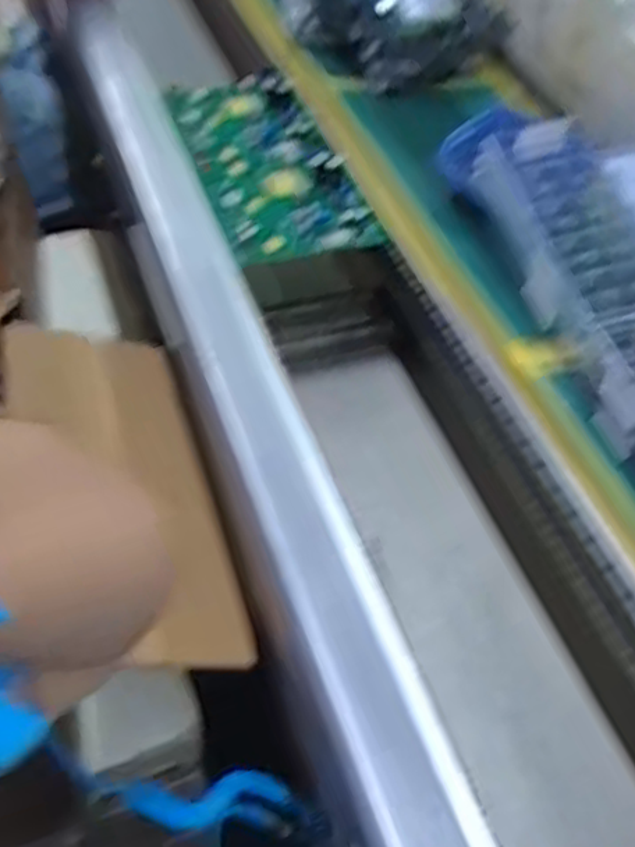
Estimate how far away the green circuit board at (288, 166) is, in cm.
72.7
